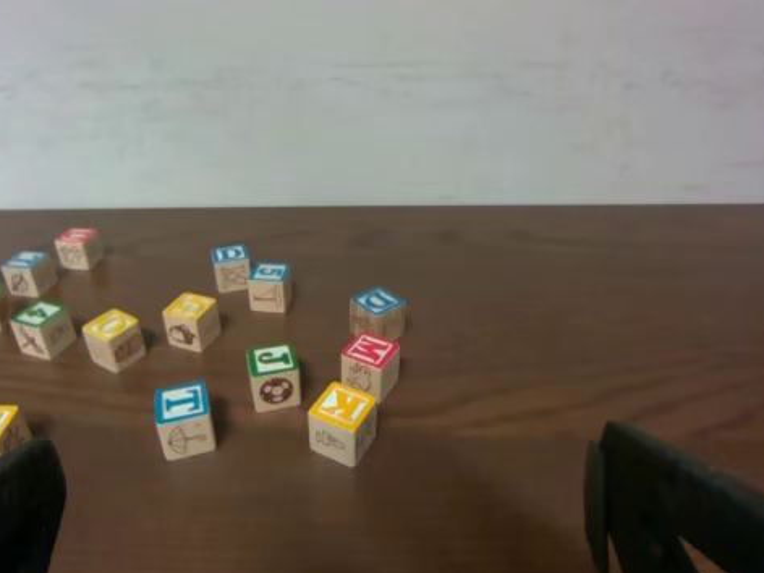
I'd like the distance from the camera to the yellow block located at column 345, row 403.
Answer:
It's roughly 30.0 centimetres from the lens.
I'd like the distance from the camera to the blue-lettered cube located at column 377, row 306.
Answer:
It's roughly 38.3 centimetres from the lens.
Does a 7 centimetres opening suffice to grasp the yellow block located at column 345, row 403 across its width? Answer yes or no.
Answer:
yes
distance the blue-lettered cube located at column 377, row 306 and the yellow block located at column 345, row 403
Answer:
About 10.2 centimetres apart.
